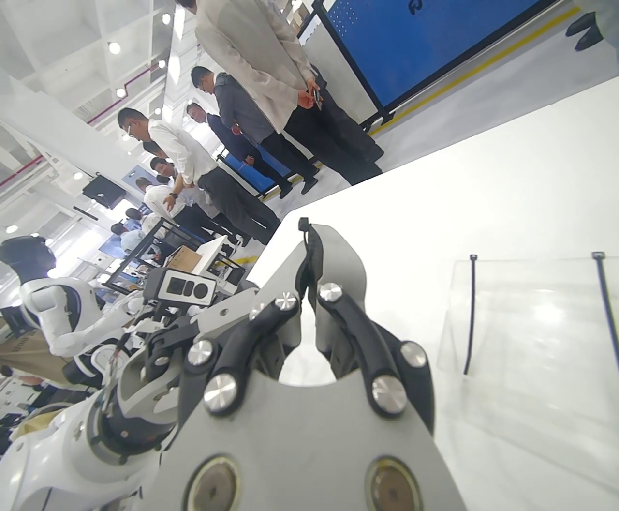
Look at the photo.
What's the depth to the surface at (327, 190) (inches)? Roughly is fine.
~83 inches
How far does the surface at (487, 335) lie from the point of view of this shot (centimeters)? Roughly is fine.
~18 centimeters
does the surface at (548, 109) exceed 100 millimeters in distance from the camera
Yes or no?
Yes
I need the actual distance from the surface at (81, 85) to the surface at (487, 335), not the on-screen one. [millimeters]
~5038 millimeters
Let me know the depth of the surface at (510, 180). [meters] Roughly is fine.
~0.24 meters
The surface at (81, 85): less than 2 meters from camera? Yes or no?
No
